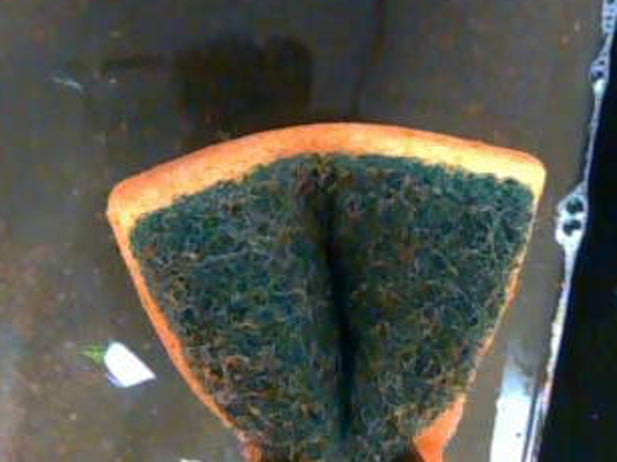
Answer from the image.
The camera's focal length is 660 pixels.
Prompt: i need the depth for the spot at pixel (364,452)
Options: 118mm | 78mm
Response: 78mm

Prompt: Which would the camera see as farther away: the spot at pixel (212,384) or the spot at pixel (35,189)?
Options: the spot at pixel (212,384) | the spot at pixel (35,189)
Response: the spot at pixel (35,189)

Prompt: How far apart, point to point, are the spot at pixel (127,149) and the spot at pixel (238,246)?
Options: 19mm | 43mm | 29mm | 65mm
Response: 65mm

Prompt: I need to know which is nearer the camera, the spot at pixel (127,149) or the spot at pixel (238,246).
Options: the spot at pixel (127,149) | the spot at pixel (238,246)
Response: the spot at pixel (238,246)

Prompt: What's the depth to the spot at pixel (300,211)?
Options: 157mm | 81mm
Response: 81mm

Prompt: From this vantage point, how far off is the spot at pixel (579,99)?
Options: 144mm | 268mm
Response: 144mm

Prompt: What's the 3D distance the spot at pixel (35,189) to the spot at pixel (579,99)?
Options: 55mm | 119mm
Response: 119mm

